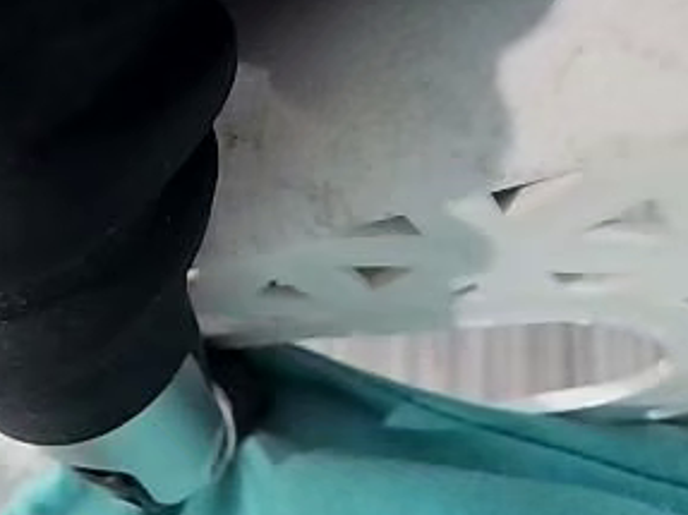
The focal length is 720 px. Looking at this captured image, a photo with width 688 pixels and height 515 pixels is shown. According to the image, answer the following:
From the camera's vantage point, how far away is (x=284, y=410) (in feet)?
0.38

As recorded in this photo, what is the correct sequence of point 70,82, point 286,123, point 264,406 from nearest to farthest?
point 70,82, point 286,123, point 264,406

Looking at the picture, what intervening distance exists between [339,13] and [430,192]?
0.02 m

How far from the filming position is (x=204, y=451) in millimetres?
99

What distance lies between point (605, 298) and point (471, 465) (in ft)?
0.13

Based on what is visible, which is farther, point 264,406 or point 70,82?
point 264,406

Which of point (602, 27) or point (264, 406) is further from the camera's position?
point (264, 406)

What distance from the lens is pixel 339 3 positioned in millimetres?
65

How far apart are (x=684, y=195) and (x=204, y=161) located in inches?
1.65

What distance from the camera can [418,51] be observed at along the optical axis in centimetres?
6.4

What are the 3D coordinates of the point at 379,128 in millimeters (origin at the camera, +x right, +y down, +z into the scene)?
(3, -12, 67)

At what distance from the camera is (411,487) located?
0.330 ft

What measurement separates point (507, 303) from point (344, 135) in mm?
29

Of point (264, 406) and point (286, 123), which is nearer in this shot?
point (286, 123)

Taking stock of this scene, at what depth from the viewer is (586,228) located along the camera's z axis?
71mm

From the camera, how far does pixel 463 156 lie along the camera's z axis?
67 mm

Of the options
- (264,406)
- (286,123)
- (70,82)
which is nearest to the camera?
(70,82)

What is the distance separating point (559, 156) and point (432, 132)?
1.1 cm

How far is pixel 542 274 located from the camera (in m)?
0.08

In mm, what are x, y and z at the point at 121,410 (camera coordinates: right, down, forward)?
(-24, 16, 75)

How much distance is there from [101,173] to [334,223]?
27 mm

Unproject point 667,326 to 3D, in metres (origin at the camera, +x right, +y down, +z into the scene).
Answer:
(0.037, 0.008, 0.088)

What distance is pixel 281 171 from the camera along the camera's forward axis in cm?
7.2
